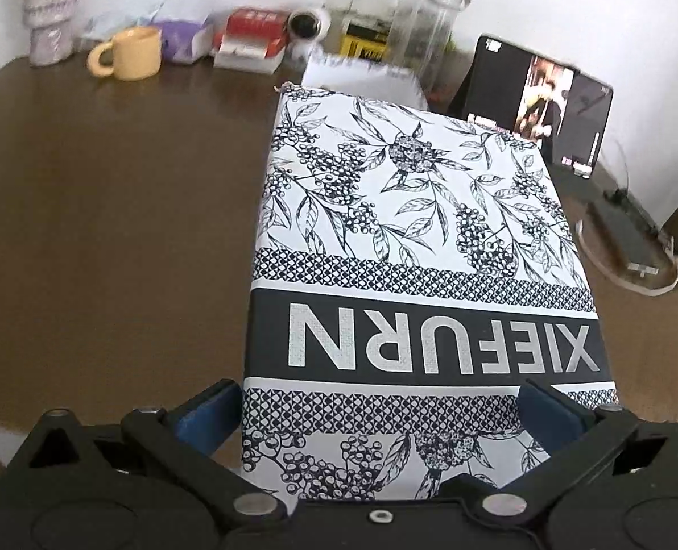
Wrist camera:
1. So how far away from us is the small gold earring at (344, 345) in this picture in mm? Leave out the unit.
no small gold earring in view
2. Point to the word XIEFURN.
(443, 344)
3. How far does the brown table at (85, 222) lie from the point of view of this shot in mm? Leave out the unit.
386
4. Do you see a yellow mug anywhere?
yes
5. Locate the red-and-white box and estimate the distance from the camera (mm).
(251, 37), 656 mm
